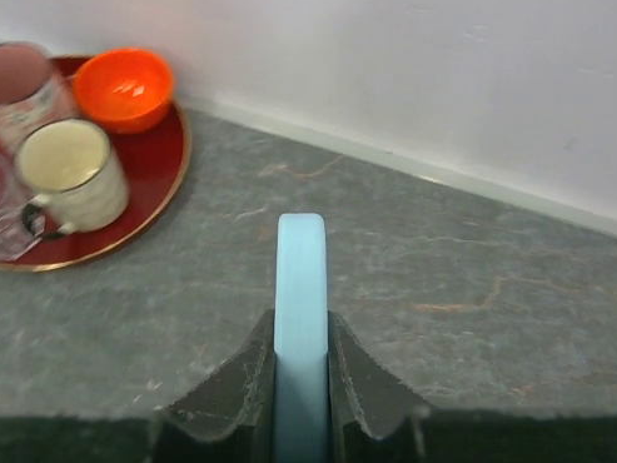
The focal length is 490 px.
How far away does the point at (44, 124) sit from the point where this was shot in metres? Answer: 0.497
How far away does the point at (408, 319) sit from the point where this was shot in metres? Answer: 0.509
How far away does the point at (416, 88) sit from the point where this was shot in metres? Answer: 0.538
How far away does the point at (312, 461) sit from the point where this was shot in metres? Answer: 0.097
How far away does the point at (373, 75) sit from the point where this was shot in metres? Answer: 0.544
